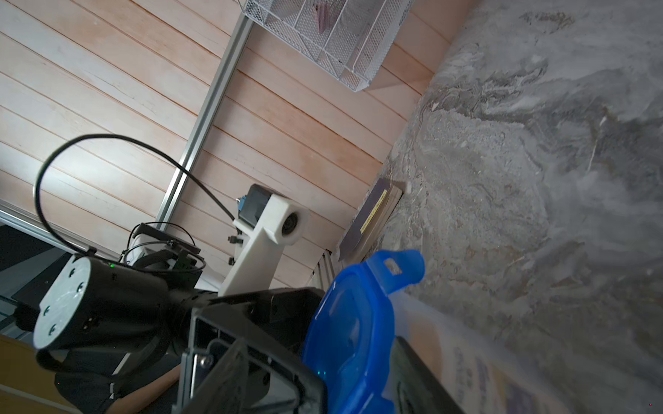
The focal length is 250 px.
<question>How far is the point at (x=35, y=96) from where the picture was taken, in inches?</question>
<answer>22.0</answer>
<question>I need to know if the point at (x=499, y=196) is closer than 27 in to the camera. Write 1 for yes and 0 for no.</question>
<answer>1</answer>
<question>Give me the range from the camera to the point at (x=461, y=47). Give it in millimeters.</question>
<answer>542</answer>
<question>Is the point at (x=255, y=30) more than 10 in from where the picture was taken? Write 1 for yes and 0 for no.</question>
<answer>1</answer>
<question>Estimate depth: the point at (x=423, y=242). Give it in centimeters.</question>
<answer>35.3</answer>
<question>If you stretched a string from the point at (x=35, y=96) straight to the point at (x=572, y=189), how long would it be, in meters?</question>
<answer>0.976</answer>
